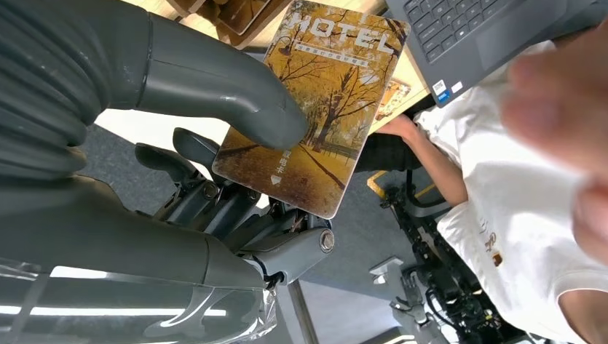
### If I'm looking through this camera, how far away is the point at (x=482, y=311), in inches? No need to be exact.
About 81 in.

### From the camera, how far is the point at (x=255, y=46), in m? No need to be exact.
About 0.36 m.

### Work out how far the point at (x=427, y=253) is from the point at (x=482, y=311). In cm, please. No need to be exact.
About 47 cm.

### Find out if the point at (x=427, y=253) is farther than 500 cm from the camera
No.

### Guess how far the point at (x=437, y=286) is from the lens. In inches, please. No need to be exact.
About 84 in.

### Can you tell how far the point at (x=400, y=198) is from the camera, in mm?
About 2506 mm.

